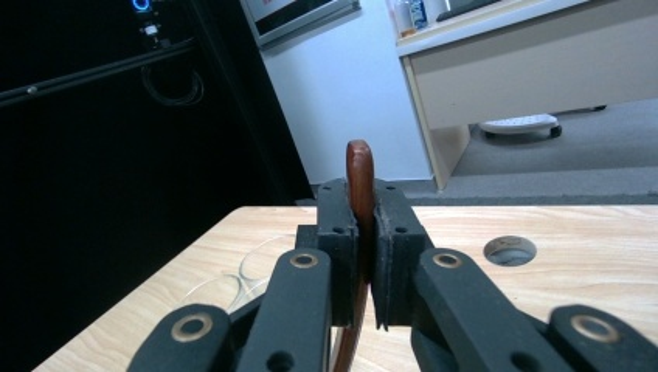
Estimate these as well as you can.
Answer this for the image: the wooden spoon at pixel 359,175 closer to the camera than the point at 621,172? True or false? True
farther from camera: the point at 159,110 or the point at 376,132? The point at 376,132
How much distance lies between the point at 159,110 and the wooden spoon at pixel 359,175, point to point? Round it. Roughly 1.6 m
How far apart, point to point, are the point at 107,254 and the point at 621,172? Round it. Roughly 2.0 m
Tell me by how much the point at 619,152 is farther from the camera than the point at 585,239. Round it. Roughly 1.0 m
Any idea how far the point at 376,132 is from the point at 619,152? Round it. Roughly 1.0 m
Which is further off, the point at 107,254 or the point at 332,103? The point at 332,103
Distance of the point at 585,239 relative to the point at 332,103? Round it. Roughly 1.5 m
